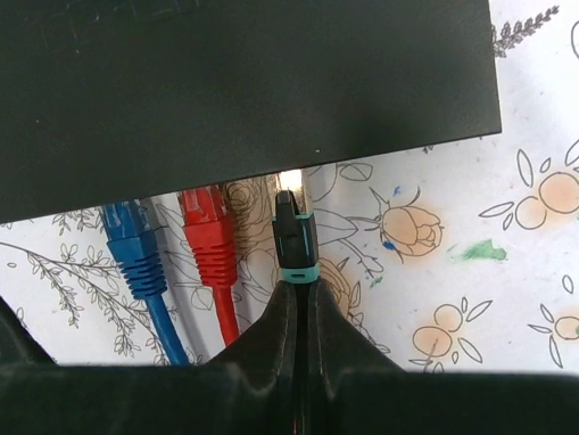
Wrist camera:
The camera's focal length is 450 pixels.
The scene depth at the spot at pixel (71, 3) is 5 inches.
The straight-line distance between the spot at pixel (575, 336) and the spot at pixel (71, 3) is 7 inches.
The scene depth at the spot at pixel (361, 279) is 6 inches.
The spot at pixel (264, 27) and the spot at pixel (575, 336) differ in depth, and the closer of them is the spot at pixel (264, 27).
Between the spot at pixel (82, 323) and the spot at pixel (519, 173), the one that lies farther from the camera is the spot at pixel (82, 323).
The estimated depth of the spot at pixel (238, 97) from the camera is 4 inches.
